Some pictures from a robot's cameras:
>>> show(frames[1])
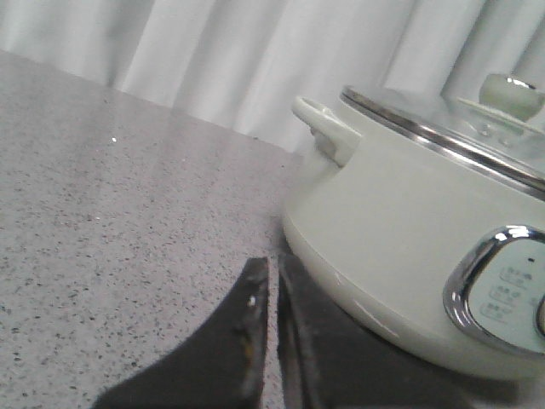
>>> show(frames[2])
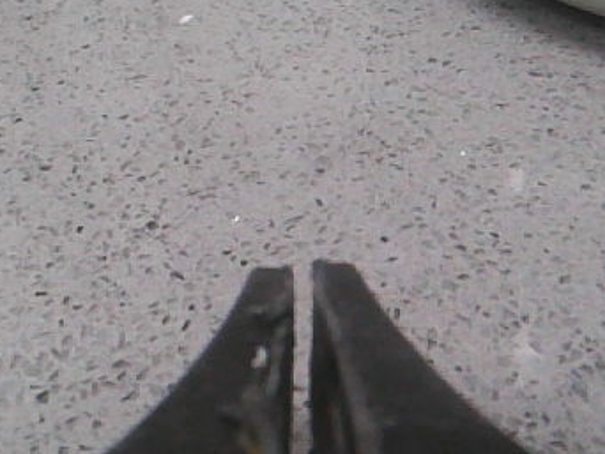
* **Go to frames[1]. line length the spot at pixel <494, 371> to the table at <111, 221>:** 274 millimeters
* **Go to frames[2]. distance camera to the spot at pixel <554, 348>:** 178 millimeters
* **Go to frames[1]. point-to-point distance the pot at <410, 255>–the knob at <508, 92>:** 152 millimeters
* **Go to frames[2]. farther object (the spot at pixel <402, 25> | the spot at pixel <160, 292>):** The spot at pixel <402, 25>
